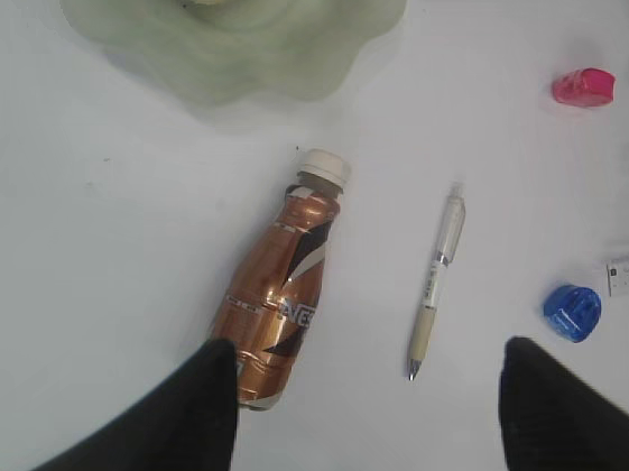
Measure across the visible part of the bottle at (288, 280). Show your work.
Physical size ≈ 5.1 cm
Edges: (242, 262), (318, 292)
Size in the image = √((318 - 242)² + (292 - 262)²) = 82 px
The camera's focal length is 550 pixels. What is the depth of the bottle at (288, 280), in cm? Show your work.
Distance = focal length · physical size / size in the image = 550 · 5.1 / 82 = 34.2 cm
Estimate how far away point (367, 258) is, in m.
0.399
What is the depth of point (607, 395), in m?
0.445
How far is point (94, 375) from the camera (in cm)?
35.7
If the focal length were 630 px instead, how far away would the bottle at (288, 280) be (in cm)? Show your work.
Distance = focal length · physical size / size in the image = 630 · 5.1 / 82 = 39.2 cm
